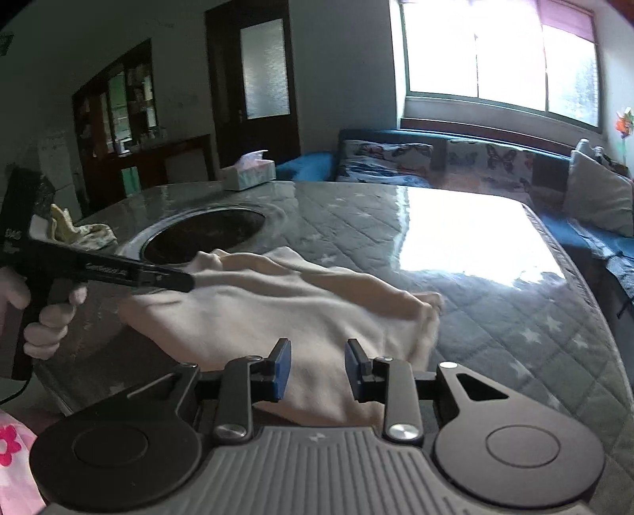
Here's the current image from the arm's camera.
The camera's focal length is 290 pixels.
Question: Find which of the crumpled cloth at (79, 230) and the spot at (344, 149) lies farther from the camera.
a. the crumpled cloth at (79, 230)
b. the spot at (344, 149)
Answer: b

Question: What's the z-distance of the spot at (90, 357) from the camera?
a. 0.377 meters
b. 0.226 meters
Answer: b

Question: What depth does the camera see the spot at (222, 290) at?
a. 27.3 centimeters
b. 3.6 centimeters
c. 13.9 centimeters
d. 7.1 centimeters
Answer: a

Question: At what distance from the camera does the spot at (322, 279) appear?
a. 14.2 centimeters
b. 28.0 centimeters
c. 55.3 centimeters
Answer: b

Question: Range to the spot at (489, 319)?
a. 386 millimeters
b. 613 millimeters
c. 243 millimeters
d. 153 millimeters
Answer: c

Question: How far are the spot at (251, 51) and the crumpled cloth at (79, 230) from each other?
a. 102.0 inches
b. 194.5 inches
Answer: a

